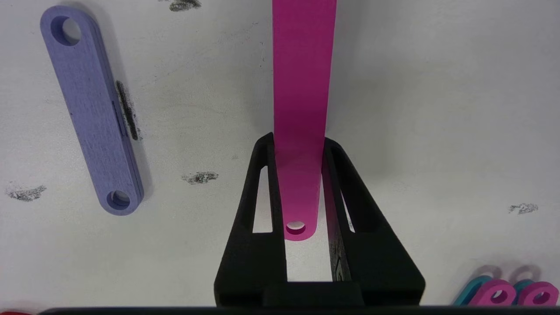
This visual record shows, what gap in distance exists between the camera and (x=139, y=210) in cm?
14.0

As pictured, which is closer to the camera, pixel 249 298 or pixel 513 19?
pixel 249 298

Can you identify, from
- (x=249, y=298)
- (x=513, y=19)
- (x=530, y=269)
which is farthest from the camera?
(x=530, y=269)

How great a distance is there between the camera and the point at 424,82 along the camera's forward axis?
12.6 centimetres

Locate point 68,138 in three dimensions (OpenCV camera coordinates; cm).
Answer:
(-9.4, -0.7, 12.6)

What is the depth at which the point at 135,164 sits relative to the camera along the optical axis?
0.428 ft

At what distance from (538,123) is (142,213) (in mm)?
199

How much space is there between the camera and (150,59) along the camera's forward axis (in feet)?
0.382

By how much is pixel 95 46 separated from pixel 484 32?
16.0cm

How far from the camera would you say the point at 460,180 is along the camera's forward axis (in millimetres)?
144

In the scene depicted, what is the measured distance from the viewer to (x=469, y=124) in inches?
5.28

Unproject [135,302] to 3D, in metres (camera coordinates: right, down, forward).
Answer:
(-0.081, 0.085, 0.160)

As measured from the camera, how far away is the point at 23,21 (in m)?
0.109

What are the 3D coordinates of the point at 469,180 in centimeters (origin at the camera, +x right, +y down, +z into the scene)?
(9.9, 1.3, 14.5)

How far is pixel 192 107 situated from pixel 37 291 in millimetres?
137

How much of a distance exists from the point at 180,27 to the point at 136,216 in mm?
92

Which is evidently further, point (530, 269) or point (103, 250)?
point (530, 269)

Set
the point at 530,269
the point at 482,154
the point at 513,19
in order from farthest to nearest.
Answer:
the point at 530,269 → the point at 482,154 → the point at 513,19

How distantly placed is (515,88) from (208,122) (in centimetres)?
14.2

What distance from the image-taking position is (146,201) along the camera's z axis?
0.138m

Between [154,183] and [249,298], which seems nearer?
[249,298]

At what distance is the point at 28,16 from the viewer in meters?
0.109

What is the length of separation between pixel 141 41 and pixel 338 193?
3.85 inches
